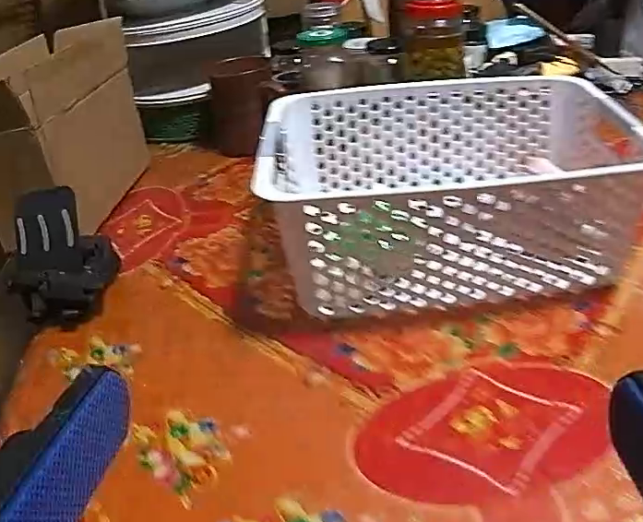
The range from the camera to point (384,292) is 16.2 inches.
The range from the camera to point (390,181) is 22.3 inches.
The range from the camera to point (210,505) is 12.6 inches.
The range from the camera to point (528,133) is 21.1 inches.
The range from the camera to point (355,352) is 16.4 inches.
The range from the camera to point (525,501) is 11.7 inches.
